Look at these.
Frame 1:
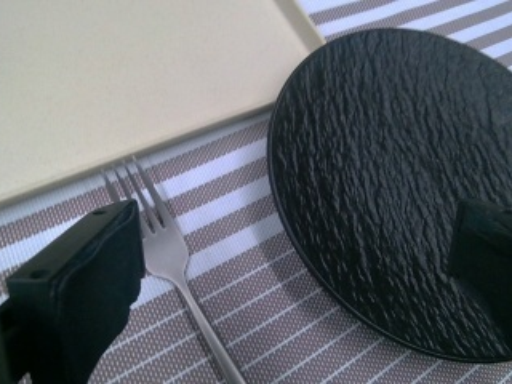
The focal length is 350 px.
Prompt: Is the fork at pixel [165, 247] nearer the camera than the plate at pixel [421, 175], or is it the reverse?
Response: The fork.

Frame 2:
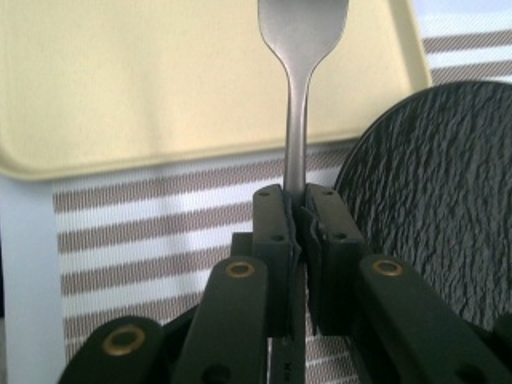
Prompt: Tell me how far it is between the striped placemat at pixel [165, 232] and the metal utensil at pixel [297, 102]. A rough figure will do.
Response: ~5 inches.

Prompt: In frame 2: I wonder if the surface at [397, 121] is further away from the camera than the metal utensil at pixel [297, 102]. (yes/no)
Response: Yes.

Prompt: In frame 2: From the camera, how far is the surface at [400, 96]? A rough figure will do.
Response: ~9 inches.

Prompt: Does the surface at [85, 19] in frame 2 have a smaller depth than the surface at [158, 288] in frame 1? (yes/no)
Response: No.

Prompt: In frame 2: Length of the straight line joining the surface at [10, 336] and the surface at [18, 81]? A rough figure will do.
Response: ~6 inches.

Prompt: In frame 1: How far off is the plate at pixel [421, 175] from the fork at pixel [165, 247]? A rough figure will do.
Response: ~6 inches.

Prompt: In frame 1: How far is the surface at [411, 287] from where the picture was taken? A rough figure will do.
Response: ~7 inches.

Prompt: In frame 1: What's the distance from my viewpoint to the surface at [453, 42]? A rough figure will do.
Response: ~9 inches.

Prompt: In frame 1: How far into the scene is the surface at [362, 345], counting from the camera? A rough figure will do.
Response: ~7 inches.

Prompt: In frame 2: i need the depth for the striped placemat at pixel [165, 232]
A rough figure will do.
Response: ~8 inches.

